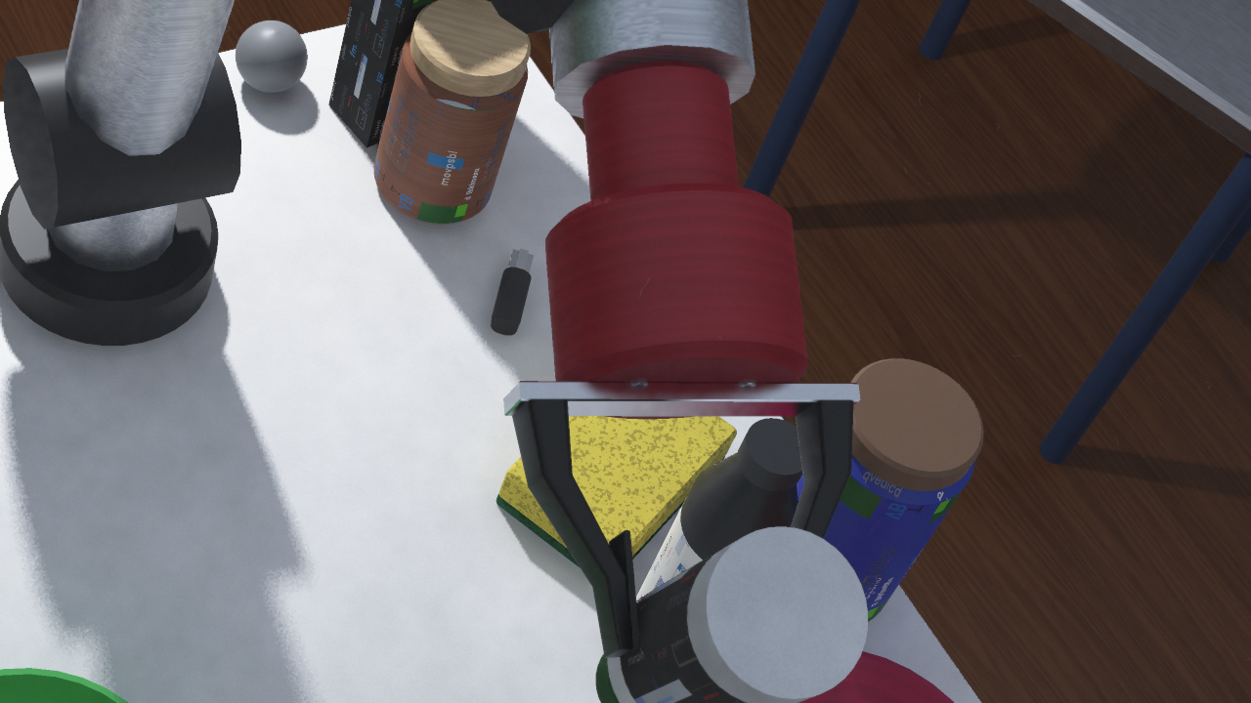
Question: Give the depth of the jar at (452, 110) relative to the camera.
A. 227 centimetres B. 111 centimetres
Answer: B.

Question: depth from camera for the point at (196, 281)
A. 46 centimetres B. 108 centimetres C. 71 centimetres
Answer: B.

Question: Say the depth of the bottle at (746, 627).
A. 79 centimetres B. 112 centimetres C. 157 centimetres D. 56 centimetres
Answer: D.

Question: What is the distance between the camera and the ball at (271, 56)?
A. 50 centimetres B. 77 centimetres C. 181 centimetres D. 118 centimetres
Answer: D.

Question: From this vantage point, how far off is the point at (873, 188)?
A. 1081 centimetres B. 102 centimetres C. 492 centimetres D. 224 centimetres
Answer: D.

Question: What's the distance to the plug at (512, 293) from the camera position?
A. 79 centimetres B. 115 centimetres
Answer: B.

